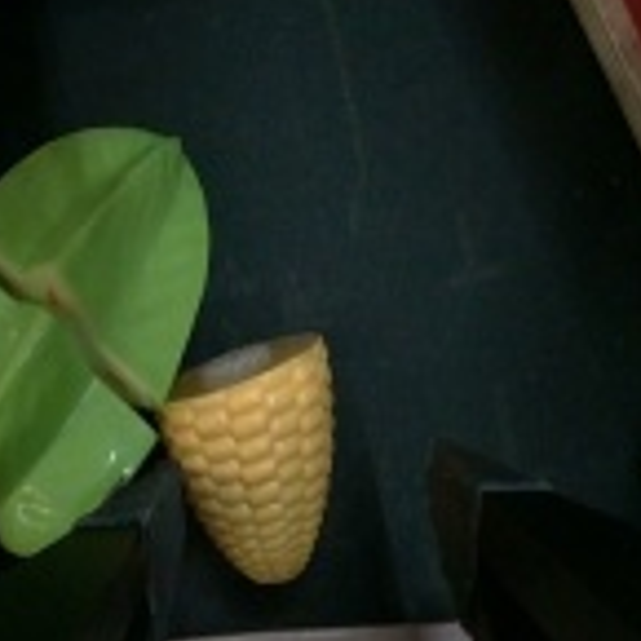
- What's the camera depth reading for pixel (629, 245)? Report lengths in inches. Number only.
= 7.9
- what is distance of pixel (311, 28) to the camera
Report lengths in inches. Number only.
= 7.6
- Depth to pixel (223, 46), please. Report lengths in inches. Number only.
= 7.4
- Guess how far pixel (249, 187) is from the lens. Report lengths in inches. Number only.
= 7.2
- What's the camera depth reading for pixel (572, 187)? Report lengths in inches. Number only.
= 7.9
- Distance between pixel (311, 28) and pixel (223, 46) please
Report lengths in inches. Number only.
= 1.0
